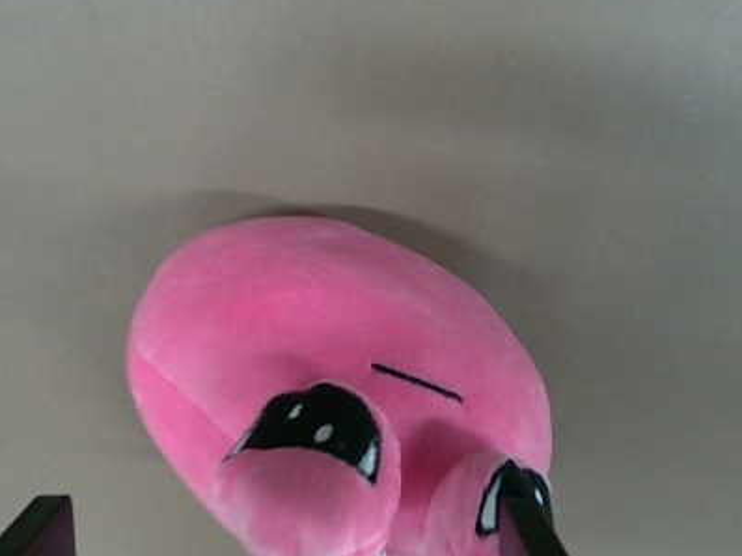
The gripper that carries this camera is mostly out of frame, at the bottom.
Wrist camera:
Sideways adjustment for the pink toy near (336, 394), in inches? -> Probably 0.5 inches to the right.
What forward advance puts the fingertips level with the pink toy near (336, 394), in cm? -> 5.4 centimeters forward.
